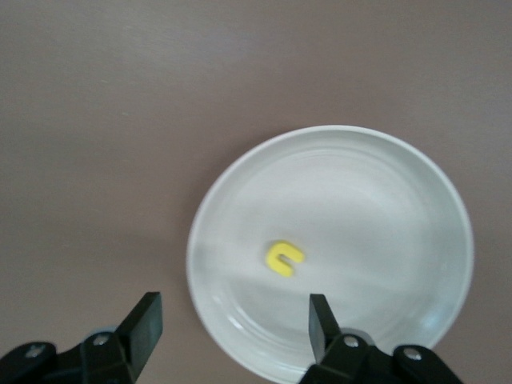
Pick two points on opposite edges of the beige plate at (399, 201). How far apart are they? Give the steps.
Real span ≈ 19.8 cm
Edge pixels: (188, 285), (466, 212)
Span in pixels = √((466 - 188)² + (285 - 212)²) = 287 px
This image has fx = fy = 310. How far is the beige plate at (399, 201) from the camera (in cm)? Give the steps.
Depth = focal length · real span / span in pixels = 310 · 19.8 / 287 = 21.4 cm
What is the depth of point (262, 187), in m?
0.226
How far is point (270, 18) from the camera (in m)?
0.210
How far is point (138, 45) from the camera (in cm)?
21.5
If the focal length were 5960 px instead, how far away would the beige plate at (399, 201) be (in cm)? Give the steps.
Depth = focal length · real span / span in pixels = 5960 · 19.8 / 287 = 411.2 cm
